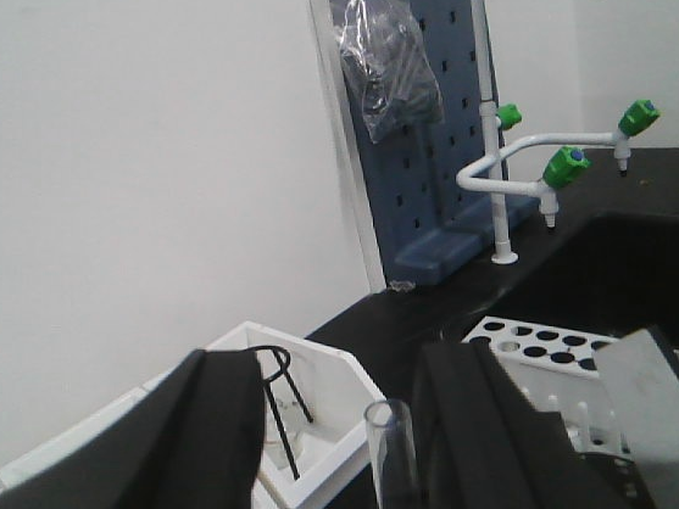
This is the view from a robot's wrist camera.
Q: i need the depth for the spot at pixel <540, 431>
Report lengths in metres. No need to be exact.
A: 0.10
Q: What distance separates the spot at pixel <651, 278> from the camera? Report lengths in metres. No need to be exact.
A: 1.11
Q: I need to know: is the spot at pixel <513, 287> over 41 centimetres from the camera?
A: yep
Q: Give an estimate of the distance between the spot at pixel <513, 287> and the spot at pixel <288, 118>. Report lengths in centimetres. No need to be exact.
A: 44
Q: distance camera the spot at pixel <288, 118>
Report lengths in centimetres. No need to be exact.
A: 87
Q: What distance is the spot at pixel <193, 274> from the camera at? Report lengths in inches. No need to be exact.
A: 31
